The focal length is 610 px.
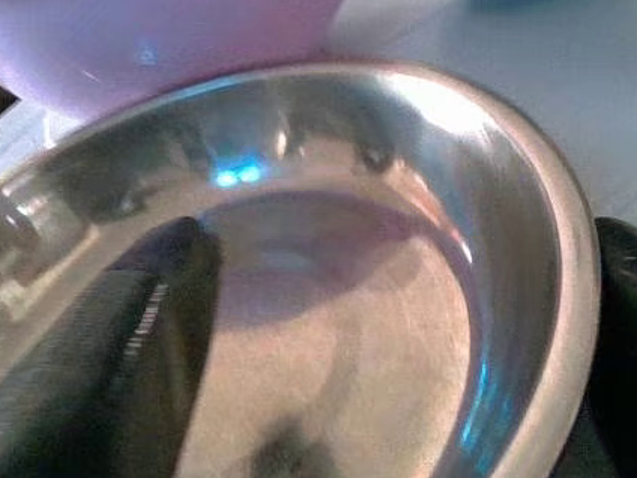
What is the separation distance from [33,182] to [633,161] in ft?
0.494

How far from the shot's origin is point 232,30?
0.162 meters

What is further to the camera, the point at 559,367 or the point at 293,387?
the point at 293,387

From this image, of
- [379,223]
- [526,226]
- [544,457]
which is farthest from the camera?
[379,223]

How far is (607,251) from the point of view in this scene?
84 millimetres

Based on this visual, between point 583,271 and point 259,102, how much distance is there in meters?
0.102

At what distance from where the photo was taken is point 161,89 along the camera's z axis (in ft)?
0.564

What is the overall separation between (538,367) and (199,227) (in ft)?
0.190

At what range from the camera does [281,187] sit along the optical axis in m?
0.162

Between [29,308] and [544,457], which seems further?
[29,308]

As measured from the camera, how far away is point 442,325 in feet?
0.384

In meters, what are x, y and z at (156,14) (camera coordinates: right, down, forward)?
(-0.040, -0.056, 0.151)

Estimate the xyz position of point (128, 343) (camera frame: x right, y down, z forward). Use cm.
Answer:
(-2.0, 1.1, 6.6)

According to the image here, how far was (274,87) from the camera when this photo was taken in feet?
0.499

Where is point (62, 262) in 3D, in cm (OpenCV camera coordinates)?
(-7.0, 0.6, 16.9)

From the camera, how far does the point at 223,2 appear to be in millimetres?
154

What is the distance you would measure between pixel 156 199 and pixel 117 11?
51 mm

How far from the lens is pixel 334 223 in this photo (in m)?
0.149

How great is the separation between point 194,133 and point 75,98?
3.9cm

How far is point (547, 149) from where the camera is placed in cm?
10.2

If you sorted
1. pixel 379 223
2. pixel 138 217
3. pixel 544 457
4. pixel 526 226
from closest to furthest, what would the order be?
pixel 544 457, pixel 526 226, pixel 379 223, pixel 138 217

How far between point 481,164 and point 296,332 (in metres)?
0.052

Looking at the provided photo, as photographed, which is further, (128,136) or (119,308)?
(128,136)
